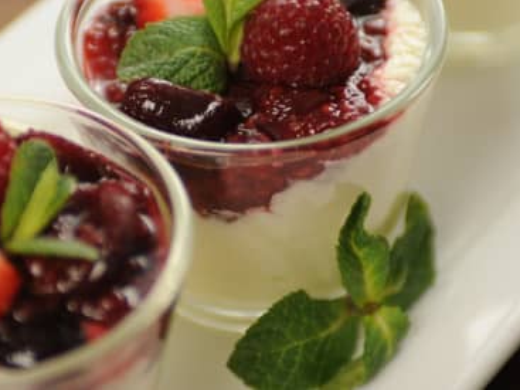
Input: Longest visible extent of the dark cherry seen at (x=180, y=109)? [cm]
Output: 2.2
